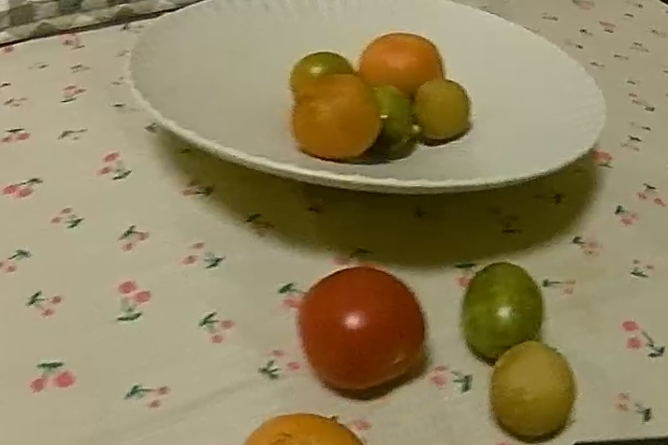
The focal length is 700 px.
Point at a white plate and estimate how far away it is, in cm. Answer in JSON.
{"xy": [225, 44], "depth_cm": 32.5}
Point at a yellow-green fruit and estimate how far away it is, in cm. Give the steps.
Pixel: (530, 387)
Endpoints: (532, 340), (532, 441)
Size in the image = 441 - 340 = 101 px
Real size ~ 2.9 cm
Depth = focal length * real size / size in the image = 700 * 2.9 / 101 = 20.1 cm
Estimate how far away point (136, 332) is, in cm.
22.4
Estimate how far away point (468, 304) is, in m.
0.217
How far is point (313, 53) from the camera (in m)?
0.346
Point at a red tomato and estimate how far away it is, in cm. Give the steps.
Pixel: (362, 326)
Endpoints: (342, 269), (382, 391)
Size in the image = sqrt((382 - 342)**2 + (391 - 269)**2) = 128 px
Real size ~ 3.7 cm
Depth = focal length * real size / size in the image = 700 * 3.7 / 128 = 20.2 cm
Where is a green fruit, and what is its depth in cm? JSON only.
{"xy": [501, 310], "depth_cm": 20.9}
